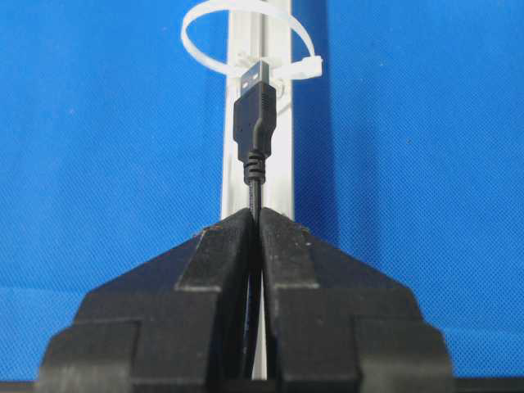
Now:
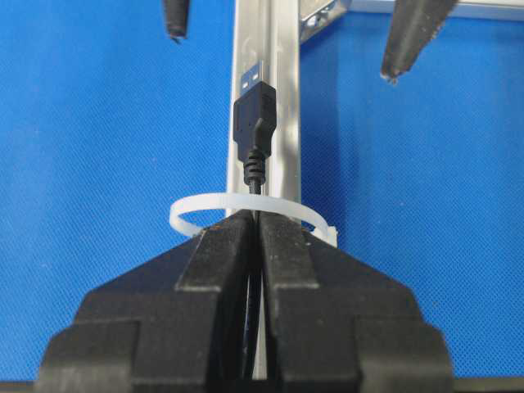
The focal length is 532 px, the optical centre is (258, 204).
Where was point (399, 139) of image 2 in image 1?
[379, 13]
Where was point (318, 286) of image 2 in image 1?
on the gripper
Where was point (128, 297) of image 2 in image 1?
on the gripper
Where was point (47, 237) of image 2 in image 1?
[74, 90]
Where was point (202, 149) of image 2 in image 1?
[207, 21]
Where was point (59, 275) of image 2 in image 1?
[86, 120]
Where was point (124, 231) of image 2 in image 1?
[141, 86]
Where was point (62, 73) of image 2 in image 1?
out of view
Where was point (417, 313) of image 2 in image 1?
on the gripper
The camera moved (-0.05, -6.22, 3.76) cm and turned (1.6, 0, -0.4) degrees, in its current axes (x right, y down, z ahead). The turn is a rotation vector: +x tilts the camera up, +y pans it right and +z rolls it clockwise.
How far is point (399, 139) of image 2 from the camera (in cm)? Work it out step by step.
In image 1: (379, 13)
Lens distortion: small
Without the rotation = (379, 13) rotated by (-1.6, 0, 0.4) degrees = (379, 30)
Parallax in y = 30 - 139 = -109 px
Pixels from centre = 30 - 204 = -174 px
Depth = (focal length · move down - pixels from centre · move ahead) / parallax = (532 · (-6.22) - (-174) · 3.76) / (-109) = (-3309.04 - (-654.24)) / (-109) = -2654.8 / (-109) = 24.4 cm
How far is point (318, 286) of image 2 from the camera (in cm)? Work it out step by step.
In image 1: it moves with the camera, so can't triangulate
Depth ≈ 9.6 cm
